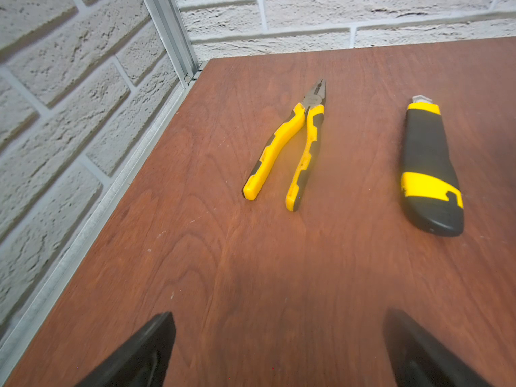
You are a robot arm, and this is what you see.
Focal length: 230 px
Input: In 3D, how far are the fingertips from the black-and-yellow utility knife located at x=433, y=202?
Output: 5.2in
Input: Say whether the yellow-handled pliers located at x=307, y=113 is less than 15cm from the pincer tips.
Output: No
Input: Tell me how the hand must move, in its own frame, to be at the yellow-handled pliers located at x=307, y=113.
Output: Right by 1.1in, up by 1.8in, forward by 7.3in
